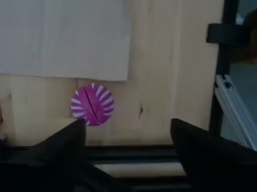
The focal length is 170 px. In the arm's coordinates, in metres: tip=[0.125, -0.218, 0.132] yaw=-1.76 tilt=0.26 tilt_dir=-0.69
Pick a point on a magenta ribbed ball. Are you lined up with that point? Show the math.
Magenta ribbed ball: pixel (92, 104)
Going straight down, the gripper lands at: (111, 102)
Offset right in the image ≈ -0.023 m
Offset up in the image ≈ 0.000 m
Image right, in the arm's axes = (cos(yaw), sin(yaw)) = (cos(-1.76), sin(-1.76)) = (-0.188, -0.982)
Image up, in the arm's axes = (-sin(yaw), cos(yaw)) = (0.982, -0.188)
Move = offset right * image right + offset up * image up = -0.023 * (-0.188, -0.982) + 0.000 * (0.982, -0.188) = (0.004, 0.023) m
New position = tip + move = (0.125, -0.218) + (0.004, 0.023) = (0.129, -0.195) m
Distance to move = sqrt(0.004^2 + 0.023^2) = 0.023 m
Lined up (within 0.02 m)? 0.023 >= 0.02, so no
